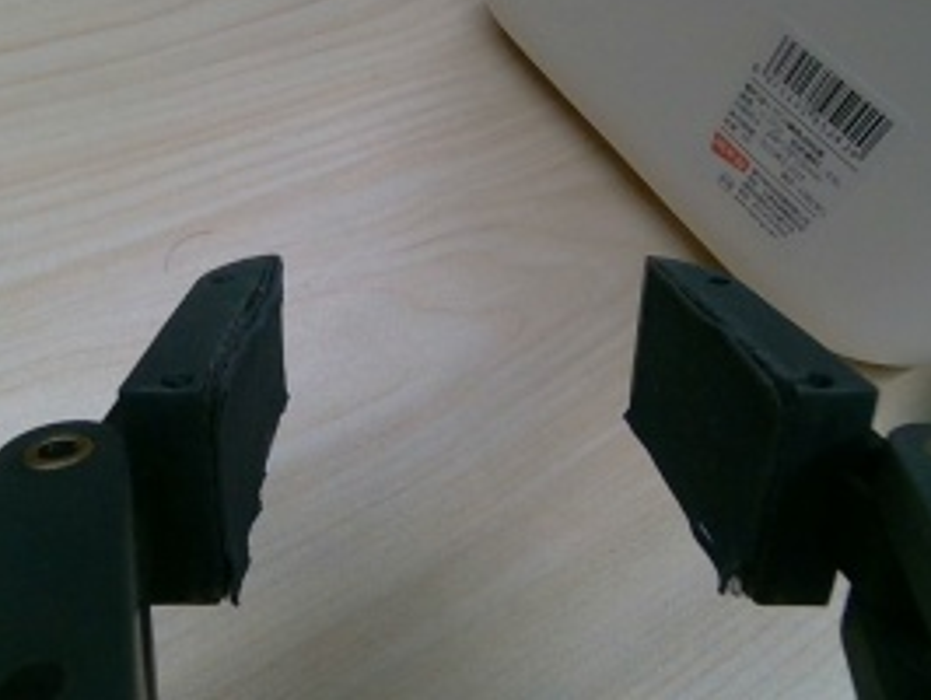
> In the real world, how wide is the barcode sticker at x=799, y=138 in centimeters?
2.6
